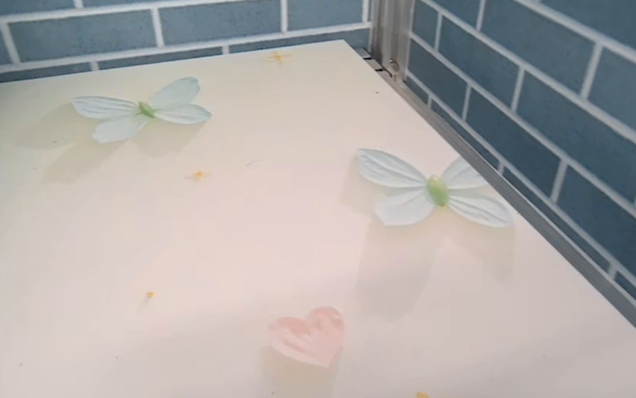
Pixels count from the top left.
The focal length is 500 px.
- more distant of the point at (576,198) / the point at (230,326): the point at (576,198)
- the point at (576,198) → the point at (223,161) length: 25.5 cm
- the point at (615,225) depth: 33.5 cm
